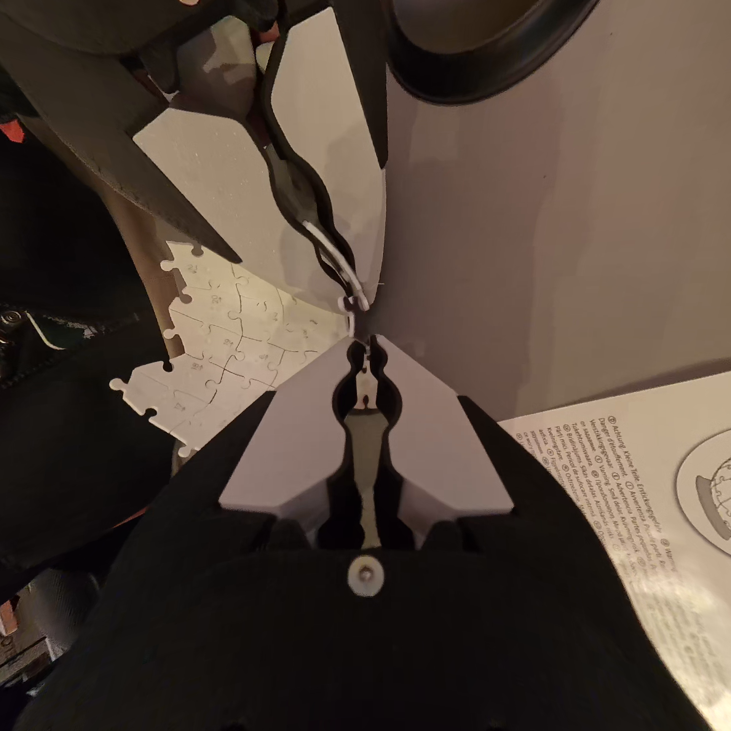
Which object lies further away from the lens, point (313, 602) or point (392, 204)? Point (392, 204)
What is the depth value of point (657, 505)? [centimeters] About 11.6 cm
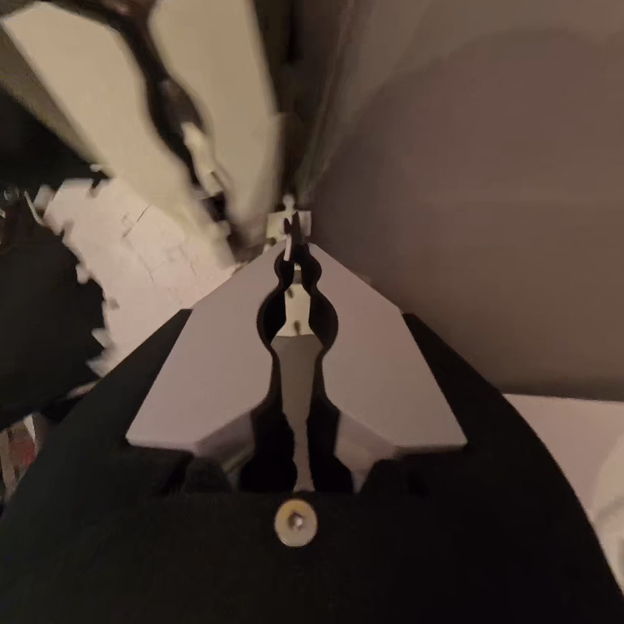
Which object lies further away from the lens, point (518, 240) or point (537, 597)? Point (518, 240)
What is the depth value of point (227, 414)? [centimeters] About 7.0 cm
